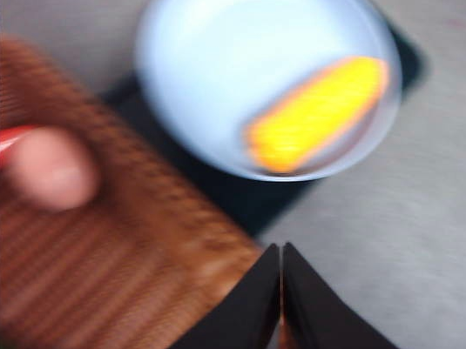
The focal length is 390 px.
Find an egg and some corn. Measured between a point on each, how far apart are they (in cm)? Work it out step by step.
Egg: pixel (51, 169), depth ≈ 25.2 cm
Corn: pixel (334, 99), depth ≈ 30.9 cm
Offset in the image plane ≈ 19.4 cm
Depth offset = 30.9 - 25.2 = 5.7 cm
Distance = √(offset in the image plane² + depth offset²) = √(19.4² + 5.7²) = 20.2 cm
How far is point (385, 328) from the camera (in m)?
0.30
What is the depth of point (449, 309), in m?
0.32
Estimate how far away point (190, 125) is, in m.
0.30
